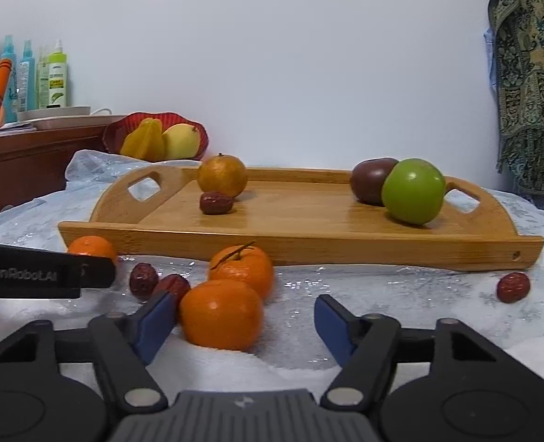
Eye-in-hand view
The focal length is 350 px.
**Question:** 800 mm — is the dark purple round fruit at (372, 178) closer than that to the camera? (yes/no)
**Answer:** yes

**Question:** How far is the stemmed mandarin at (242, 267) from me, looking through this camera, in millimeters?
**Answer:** around 192 mm

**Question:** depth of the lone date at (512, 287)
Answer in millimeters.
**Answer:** around 185 mm

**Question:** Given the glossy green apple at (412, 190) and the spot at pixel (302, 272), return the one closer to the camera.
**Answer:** the spot at pixel (302, 272)

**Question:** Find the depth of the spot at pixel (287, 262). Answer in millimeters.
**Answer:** around 226 mm

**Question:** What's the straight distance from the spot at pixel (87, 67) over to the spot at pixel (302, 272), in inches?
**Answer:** around 34.6 in

